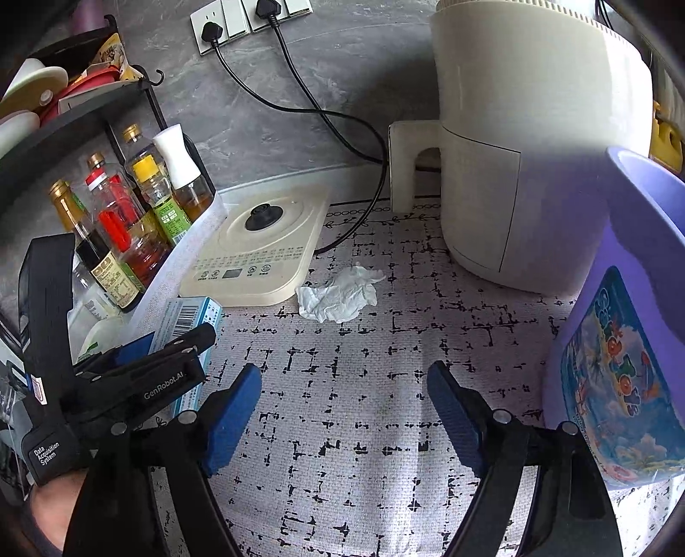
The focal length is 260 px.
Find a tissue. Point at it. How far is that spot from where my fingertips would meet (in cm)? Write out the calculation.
Where the fingertips would meet: at (344, 366), depth ≈ 12.9 cm
Tissue: at (338, 300), depth ≈ 22.5 cm
Ahead = object depth - fingertip depth = 22.5 - 12.9 = 9.6 cm
Right of the fingertips ≈ -0.4 cm
Down from the fingertips ≈ -3.1 cm
Distance = sqrt(ahead^2 + right^2 + down^2) = sqrt(9.6^2 + (-0.4)^2 + (-3.1)^2) = 10.1 cm
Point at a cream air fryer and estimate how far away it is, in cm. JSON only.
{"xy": [526, 134], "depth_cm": 11.2}
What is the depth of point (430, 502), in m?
0.122
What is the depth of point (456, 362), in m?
0.186
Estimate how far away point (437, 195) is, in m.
0.352
